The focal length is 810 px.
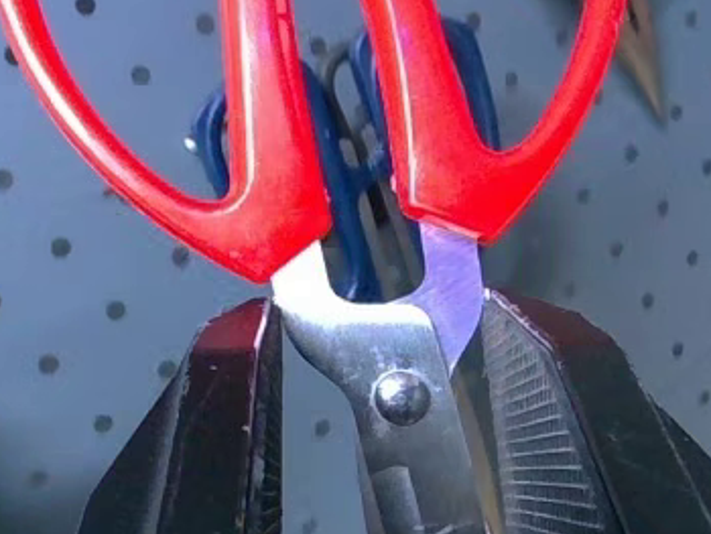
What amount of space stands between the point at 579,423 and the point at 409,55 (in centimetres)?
4.7

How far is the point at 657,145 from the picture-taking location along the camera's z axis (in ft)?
1.00

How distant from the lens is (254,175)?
0.09m

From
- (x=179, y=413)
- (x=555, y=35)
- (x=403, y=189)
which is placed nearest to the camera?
(x=179, y=413)

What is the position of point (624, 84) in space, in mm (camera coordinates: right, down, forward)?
(97, -66, 293)

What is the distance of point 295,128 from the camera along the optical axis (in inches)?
3.68

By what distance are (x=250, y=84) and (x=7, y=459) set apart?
0.632 ft

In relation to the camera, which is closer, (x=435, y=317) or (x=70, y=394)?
(x=435, y=317)

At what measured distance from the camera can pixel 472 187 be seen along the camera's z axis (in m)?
0.10

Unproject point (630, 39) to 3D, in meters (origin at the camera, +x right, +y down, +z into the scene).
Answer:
(0.097, -0.080, 0.286)

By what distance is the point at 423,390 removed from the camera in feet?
0.30

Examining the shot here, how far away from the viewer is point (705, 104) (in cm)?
30.9

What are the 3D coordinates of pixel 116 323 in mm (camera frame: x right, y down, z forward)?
(-74, 18, 245)

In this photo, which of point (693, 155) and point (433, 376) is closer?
point (433, 376)

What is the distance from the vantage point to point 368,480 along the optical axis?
3.61 inches

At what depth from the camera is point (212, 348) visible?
8.3 cm

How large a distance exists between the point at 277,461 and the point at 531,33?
22.7cm

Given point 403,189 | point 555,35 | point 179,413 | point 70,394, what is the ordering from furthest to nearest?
point 555,35 → point 70,394 → point 403,189 → point 179,413

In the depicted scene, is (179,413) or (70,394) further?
(70,394)

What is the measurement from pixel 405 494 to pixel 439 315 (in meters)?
0.02

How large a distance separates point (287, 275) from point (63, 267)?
16.6 cm

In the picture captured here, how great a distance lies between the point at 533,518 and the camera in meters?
0.08

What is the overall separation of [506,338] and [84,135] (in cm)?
5.7
